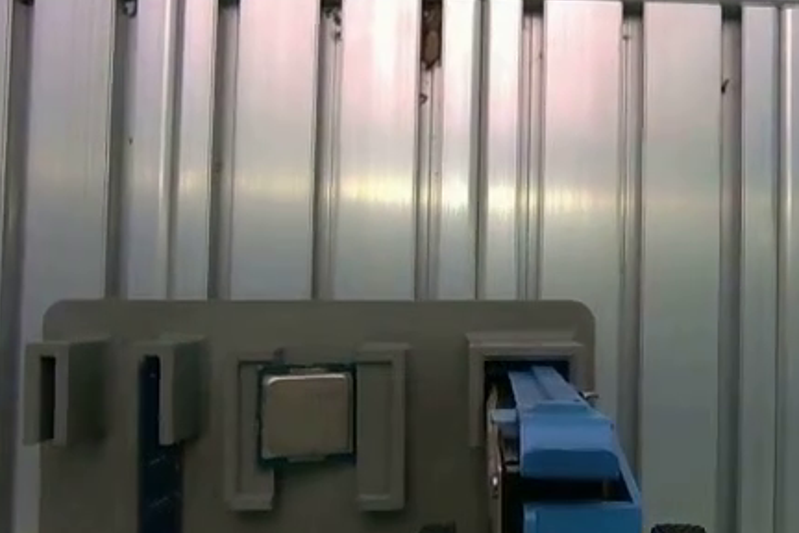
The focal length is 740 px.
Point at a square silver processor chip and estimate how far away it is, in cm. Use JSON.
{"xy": [306, 413], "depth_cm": 26.5}
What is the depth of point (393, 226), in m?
0.28
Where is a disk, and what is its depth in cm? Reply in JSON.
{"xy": [577, 504], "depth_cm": 12.7}
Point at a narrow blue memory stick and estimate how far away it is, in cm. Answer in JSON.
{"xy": [148, 520], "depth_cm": 25.0}
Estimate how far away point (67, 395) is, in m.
0.25
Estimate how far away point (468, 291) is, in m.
0.28
